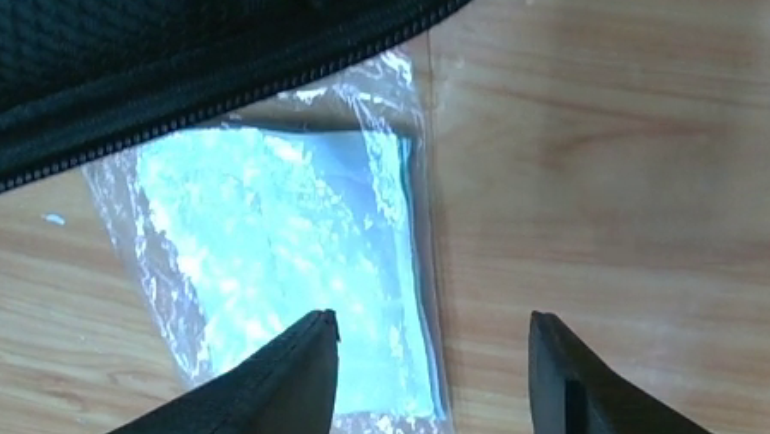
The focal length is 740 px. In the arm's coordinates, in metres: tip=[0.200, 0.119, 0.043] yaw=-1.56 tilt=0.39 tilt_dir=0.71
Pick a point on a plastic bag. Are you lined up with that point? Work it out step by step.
Plastic bag: at (261, 208)
Spot straight below the gripper: (467, 248)
Error right in the picture ≈ -0.052 m
Error up in the picture ≈ 0.005 m
Picture right, in the arm's axes = (cos(yaw), sin(yaw)) = (cos(-1.56), sin(-1.56)) = (0.011, -1.000)
Picture up, in the arm's axes = (-sin(yaw), cos(yaw)) = (1.000, 0.011)
Move = error right × picture right + error up × picture up = -0.052 × (0.011, -1.000) + 0.005 × (1.000, 0.011) = (0.004, 0.052) m
New position = tip + move = (0.200, 0.119) + (0.004, 0.052) = (0.204, 0.171) m
Length of the move = √(0.004² + 0.052²) = 0.052 m
Lined up (within 0.02 m)? 0.052 ≥ 0.02, so no
